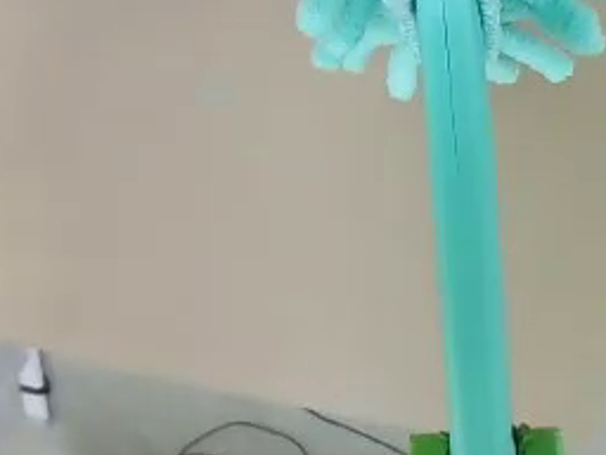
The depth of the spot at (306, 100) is 425 mm.
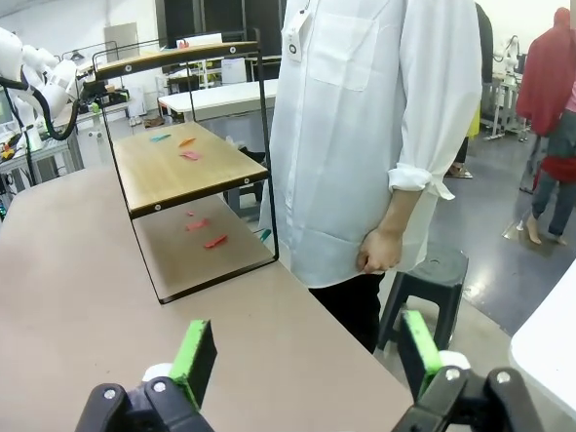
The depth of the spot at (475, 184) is 2599 mm.
